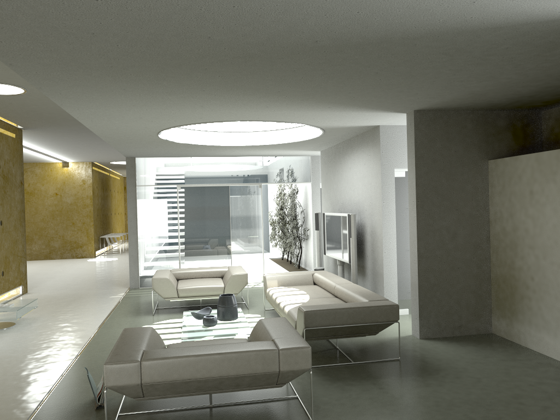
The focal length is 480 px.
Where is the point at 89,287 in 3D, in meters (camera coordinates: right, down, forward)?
(-4.01, 1.64, 10.21)

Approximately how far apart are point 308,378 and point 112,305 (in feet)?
16.0

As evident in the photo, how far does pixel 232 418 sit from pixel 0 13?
3103 millimetres

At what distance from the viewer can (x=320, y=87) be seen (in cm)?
445

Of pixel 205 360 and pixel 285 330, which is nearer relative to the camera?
pixel 205 360

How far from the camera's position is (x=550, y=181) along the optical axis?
16.0 ft

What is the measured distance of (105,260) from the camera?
15851mm

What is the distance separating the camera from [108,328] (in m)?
6.64

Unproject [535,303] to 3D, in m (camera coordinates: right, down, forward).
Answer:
(2.71, 0.99, 5.13)

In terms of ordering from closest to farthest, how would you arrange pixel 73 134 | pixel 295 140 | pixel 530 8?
pixel 530 8, pixel 295 140, pixel 73 134

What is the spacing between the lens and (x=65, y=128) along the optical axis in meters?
9.84

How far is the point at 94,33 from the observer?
294 centimetres

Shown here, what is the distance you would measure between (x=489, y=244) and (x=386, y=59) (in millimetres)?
3233

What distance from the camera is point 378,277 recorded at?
6937 millimetres

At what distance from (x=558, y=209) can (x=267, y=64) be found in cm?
323

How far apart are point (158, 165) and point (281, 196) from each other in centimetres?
333

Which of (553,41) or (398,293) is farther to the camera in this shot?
(398,293)

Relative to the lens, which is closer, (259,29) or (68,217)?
(259,29)

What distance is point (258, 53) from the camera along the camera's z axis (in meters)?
3.43

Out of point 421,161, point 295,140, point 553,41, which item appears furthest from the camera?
point 295,140

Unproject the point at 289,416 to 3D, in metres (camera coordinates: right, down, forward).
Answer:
(0.07, 1.59, 3.72)

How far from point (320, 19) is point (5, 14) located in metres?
1.73

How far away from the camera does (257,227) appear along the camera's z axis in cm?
1040
